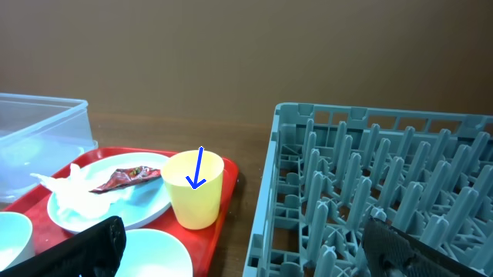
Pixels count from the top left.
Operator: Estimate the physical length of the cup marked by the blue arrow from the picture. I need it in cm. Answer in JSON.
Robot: {"estimate_cm": 10.2}
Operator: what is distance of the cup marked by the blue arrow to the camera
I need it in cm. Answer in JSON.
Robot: {"estimate_cm": 28.0}
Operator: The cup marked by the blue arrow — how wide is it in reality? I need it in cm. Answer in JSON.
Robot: {"estimate_cm": 6.5}
